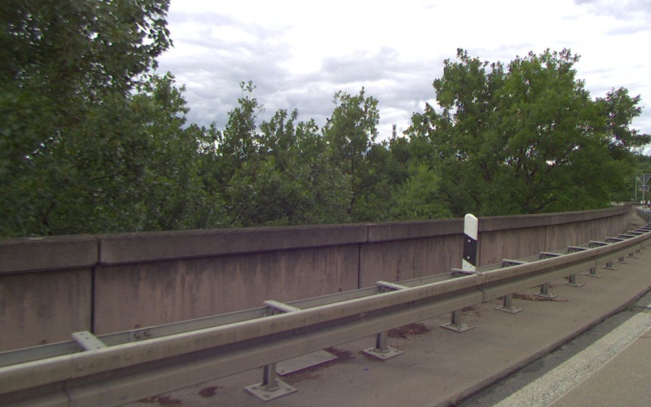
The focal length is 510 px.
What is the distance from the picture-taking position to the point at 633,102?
21908 millimetres

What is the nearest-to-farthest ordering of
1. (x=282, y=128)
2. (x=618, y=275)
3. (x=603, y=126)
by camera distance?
(x=618, y=275), (x=282, y=128), (x=603, y=126)

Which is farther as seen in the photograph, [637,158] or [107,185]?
[637,158]

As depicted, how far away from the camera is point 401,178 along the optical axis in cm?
2341

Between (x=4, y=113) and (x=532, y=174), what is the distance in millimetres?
25412

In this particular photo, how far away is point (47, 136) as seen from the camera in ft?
12.8

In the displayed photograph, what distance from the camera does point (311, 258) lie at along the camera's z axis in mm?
5283

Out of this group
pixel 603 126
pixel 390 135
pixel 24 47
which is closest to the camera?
pixel 24 47

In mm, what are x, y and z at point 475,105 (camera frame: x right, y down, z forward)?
(6921, -4344, 23684)

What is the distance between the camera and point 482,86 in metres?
23.2

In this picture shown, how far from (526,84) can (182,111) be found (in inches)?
538

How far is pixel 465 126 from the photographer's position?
23128mm

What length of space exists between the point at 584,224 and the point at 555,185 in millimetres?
11290

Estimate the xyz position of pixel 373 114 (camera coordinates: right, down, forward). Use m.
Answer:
(2.19, -3.86, 23.19)

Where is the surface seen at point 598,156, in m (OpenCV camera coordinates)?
(11.37, -1.89, 21.61)

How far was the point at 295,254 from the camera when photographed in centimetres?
513

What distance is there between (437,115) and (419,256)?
16.7 metres

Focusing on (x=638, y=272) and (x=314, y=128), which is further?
(x=314, y=128)

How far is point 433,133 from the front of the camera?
2299 cm

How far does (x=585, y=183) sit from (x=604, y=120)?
3545 millimetres

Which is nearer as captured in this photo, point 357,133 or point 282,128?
point 282,128

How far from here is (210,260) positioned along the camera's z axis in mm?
4404

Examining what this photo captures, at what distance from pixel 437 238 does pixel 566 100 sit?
1532 centimetres
